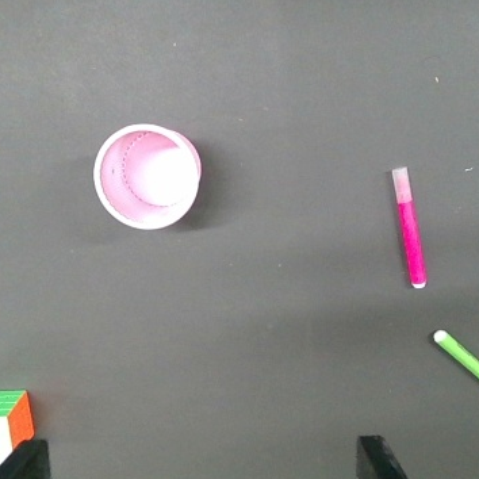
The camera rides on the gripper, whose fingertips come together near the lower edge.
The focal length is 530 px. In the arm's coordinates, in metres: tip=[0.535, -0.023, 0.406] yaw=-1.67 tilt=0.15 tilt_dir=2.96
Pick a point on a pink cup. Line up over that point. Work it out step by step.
Pink cup: at (148, 165)
Spot straight below the gripper: (232, 240)
Gap right in the image ≈ -0.085 m
Gap up in the image ≈ 0.082 m
Image right, in the arm's axes = (cos(yaw), sin(yaw)) = (cos(-1.67), sin(-1.67)) = (-0.099, -0.995)
Image up, in the arm's axes = (-sin(yaw), cos(yaw)) = (0.995, -0.099)
Move = gap right × image right + gap up × image up = -0.085 × (-0.099, -0.995) + 0.082 × (0.995, -0.099) = (0.090, 0.076) m
Target = tip + move = (0.535, -0.023) + (0.090, 0.076) = (0.625, 0.053) m
Distance to move = √(0.090² + 0.076²) = 0.118 m
Already lined up (within 0.02 m)? 0.118 ≥ 0.02, so no
